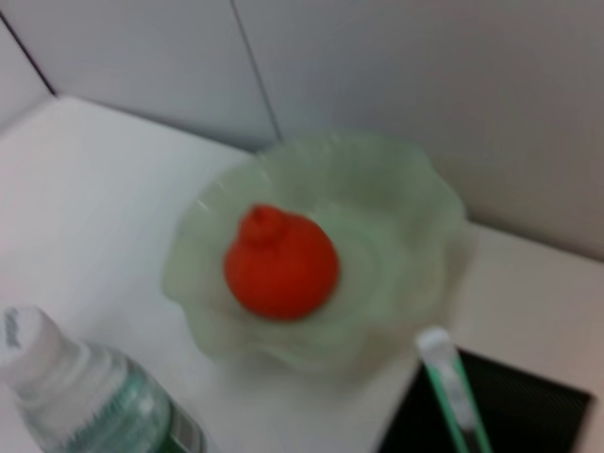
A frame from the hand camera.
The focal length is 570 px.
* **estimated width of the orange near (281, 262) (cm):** 7.9
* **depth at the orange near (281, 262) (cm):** 38.9
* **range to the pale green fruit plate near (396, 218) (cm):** 44.8
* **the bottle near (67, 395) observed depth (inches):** 10.2
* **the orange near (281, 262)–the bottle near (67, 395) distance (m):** 0.167
